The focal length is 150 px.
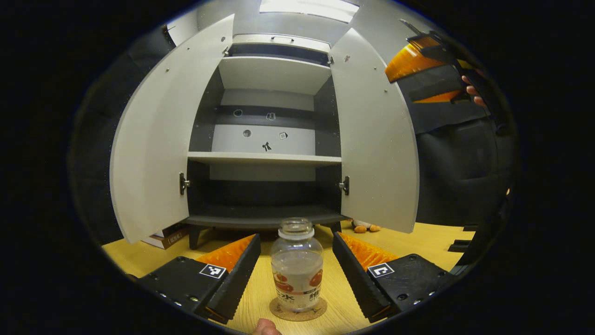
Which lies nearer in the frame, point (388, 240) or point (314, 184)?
point (388, 240)

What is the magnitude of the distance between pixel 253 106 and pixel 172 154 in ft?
1.595

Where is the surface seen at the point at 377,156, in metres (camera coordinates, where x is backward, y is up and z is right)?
(-0.299, 0.035, 0.183)

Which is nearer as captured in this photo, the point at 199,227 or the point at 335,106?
the point at 199,227

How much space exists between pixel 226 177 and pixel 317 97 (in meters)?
0.593

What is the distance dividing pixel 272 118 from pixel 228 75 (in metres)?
0.319

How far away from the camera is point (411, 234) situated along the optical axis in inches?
15.55

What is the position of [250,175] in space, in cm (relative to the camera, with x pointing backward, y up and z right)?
(-59.1, -2.7, -18.8)

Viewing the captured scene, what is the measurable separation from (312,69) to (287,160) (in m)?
0.452

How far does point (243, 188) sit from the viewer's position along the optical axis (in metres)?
0.586

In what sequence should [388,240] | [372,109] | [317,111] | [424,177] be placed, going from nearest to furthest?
[372,109]
[388,240]
[317,111]
[424,177]

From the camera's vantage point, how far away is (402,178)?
23.2 centimetres

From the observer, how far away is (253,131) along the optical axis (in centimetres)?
61.8

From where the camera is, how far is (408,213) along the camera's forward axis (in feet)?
0.688

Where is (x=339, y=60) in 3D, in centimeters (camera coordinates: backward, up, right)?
(-40.4, 47.4, 16.4)

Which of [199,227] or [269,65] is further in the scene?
[269,65]

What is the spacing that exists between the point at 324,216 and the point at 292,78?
2.091 ft

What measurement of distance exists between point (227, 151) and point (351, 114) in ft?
1.669

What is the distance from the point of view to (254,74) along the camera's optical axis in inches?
19.64

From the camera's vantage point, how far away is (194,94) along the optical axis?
0.271 meters

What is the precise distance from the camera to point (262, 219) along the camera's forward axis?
395 millimetres

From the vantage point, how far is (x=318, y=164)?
517 millimetres

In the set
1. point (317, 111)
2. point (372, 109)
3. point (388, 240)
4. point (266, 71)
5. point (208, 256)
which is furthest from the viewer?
point (317, 111)
